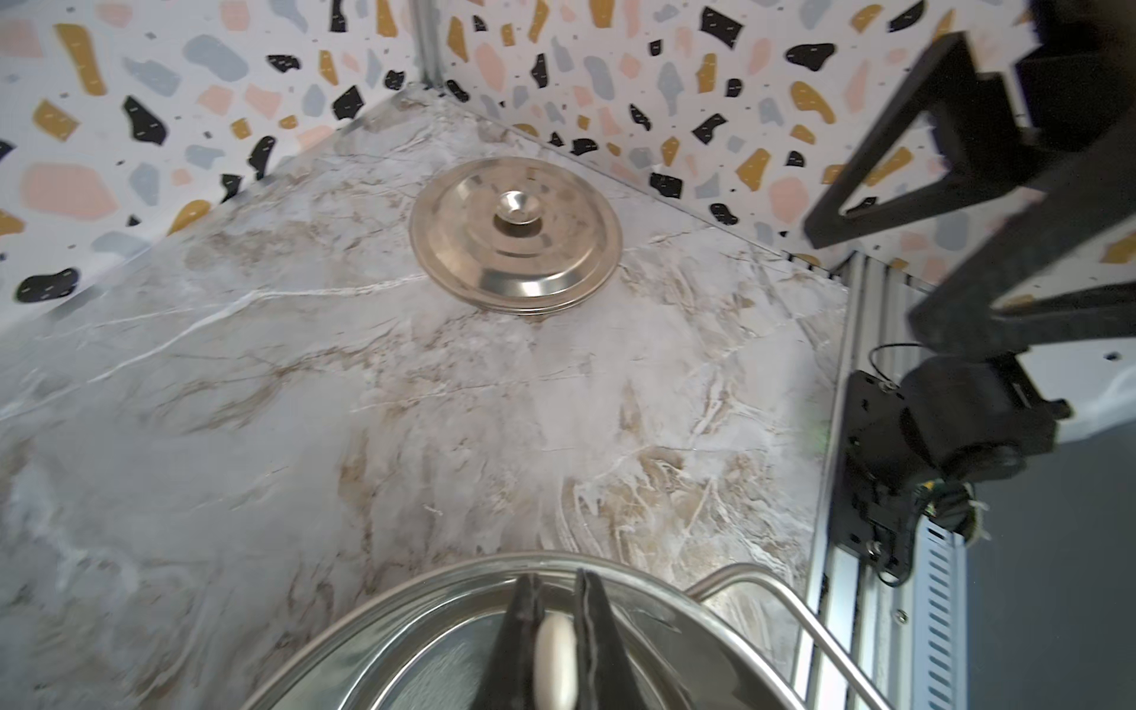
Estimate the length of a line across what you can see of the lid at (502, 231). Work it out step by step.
Real size ≈ 26.0 cm
Edge pixels: (410, 215), (619, 253)
Apparent size = sqrt((619 - 410)^2 + (253 - 215)^2) = 212 px
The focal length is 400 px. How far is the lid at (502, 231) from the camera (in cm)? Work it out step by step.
Distance = focal length * real size / apparent size = 400 * 26.0 / 212 = 49.1 cm
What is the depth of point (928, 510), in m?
0.390
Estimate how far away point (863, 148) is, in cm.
17.2
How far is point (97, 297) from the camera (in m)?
0.381
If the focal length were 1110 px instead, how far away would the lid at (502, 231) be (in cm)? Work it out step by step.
Distance = focal length * real size / apparent size = 1110 * 26.0 / 212 = 136.1 cm
